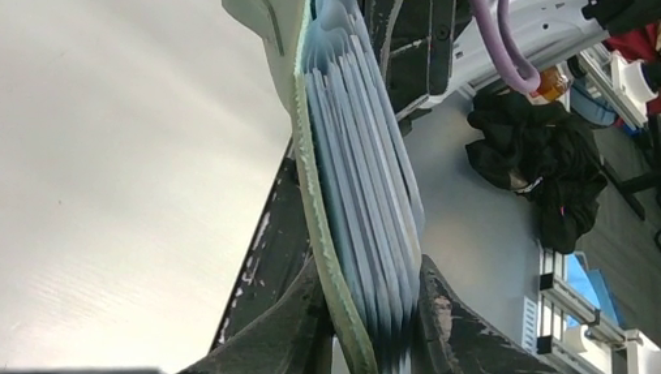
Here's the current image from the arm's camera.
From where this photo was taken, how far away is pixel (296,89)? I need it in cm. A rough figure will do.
Roughly 11 cm.
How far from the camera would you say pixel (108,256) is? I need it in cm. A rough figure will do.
Looks like 49 cm.
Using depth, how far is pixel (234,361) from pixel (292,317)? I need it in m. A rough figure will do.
Around 0.02 m.
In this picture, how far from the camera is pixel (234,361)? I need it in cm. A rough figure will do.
Maybe 8 cm.
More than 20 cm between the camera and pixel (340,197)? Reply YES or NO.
NO
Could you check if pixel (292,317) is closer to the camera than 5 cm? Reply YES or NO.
NO
